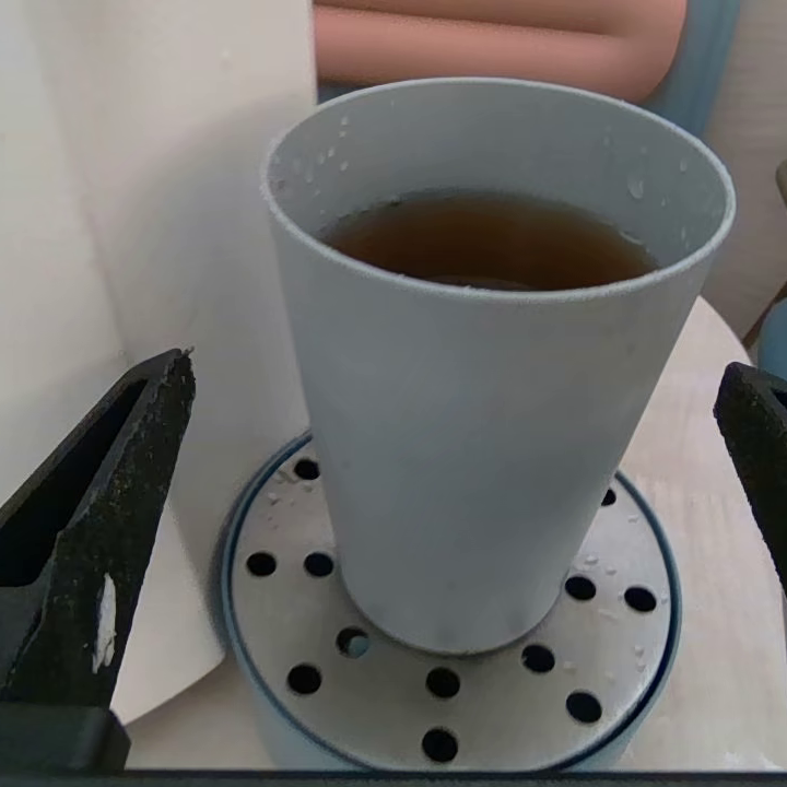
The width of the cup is 7 centimeters.
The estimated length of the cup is 11 centimeters.
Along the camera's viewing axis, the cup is 11 centimeters out.
